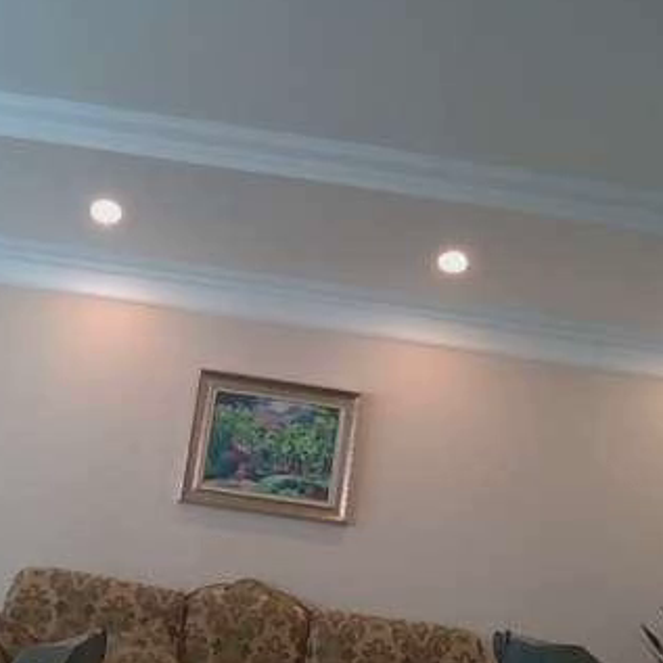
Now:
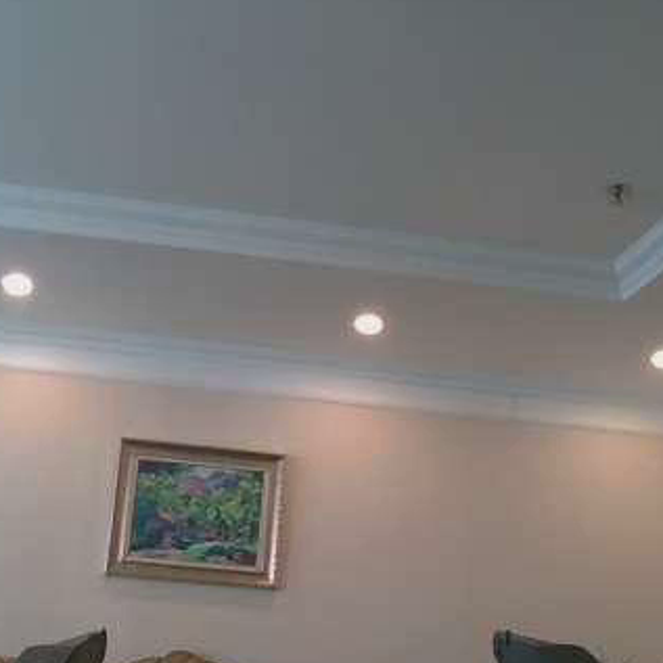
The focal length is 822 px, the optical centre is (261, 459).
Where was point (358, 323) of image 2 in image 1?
[442, 260]
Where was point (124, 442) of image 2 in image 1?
[204, 373]
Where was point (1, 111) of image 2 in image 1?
[99, 29]
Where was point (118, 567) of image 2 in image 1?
[191, 495]
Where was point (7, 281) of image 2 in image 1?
[96, 208]
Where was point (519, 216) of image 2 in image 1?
[618, 147]
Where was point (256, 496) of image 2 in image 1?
[330, 432]
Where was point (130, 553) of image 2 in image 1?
[204, 482]
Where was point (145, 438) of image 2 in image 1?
[224, 370]
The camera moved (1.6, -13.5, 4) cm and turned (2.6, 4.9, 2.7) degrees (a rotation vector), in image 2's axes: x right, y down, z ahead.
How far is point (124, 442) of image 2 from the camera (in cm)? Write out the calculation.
In image 1: (204, 373)
Lens distortion: small
With the camera's turn undone = (204, 373) rotated by (-2.6, -4.9, -2.7) degrees = (130, 414)
Shift in y = 414 − 442 = -28 px
Pixels from centre = 414 − 459 = -45 px
Depth = (focal length × move down − pixels from centre × move ahead) ÷ shift = (822 × (-13.5) − (-45) × 4) ÷ (-28) = (-11097 − (-180)) ÷ (-28) = -10917 ÷ (-28) = 389.9 cm
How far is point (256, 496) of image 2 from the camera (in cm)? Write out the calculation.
In image 1: (330, 432)
Lens distortion: small
With the camera's turn undone = (330, 432) rotated by (-2.6, -4.9, -2.7) degrees = (259, 468)
Shift in y = 468 − 496 = -28 px
Pixels from centre = 468 − 459 = 9 px
Depth = (focal length × move down − pixels from centre × move ahead) ÷ shift = (822 × (-13.5) − 9 × 4) ÷ (-28) = (-11097 − 36) ÷ (-28) = -11133 ÷ (-28) = 397.6 cm
